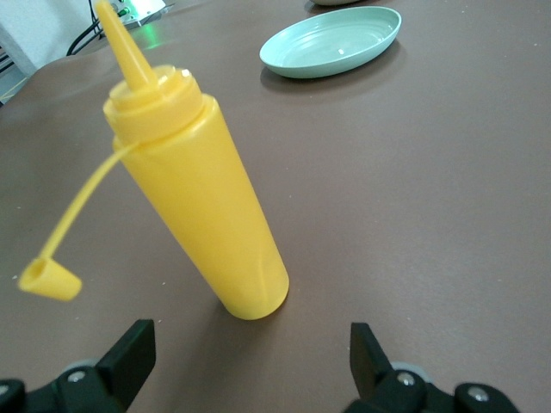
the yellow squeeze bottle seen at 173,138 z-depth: 122 millimetres
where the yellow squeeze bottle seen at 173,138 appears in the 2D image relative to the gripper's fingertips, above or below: above
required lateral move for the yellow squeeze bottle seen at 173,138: left
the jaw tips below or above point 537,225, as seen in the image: below
